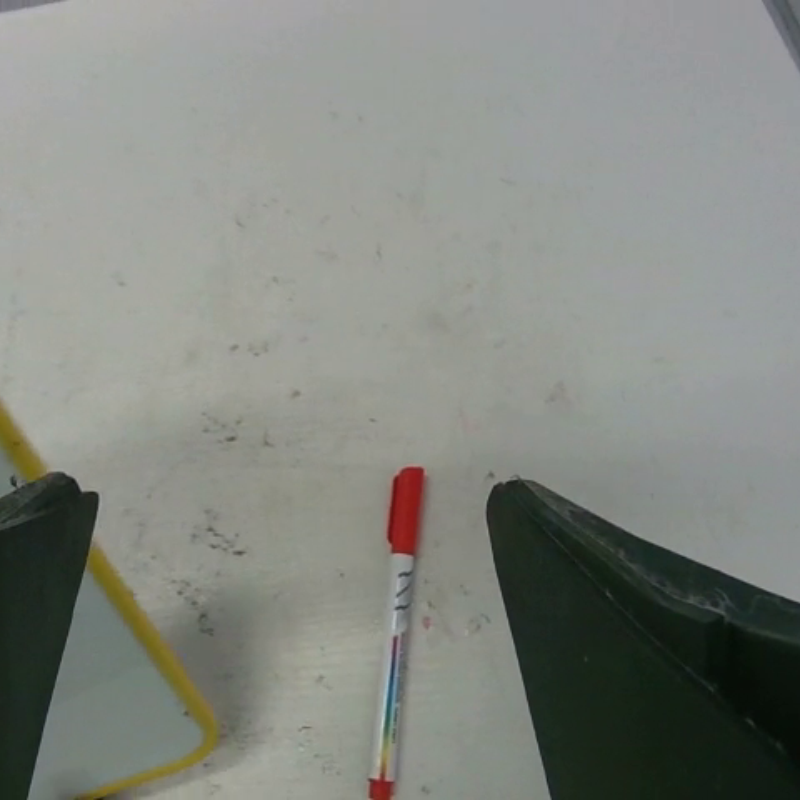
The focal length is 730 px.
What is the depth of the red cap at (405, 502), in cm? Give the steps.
True span: about 4.0 cm
Edge pixels: (400, 551), (410, 467)
Span in pixels = sqrt((410 - 400)^2 + (551 - 467)^2) = 85 px
Distance = focal length * true span / span in pixels = 730 * 4.0 / 85 = 34.4 cm
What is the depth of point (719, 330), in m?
0.358
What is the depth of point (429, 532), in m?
0.337
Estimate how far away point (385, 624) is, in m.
0.322
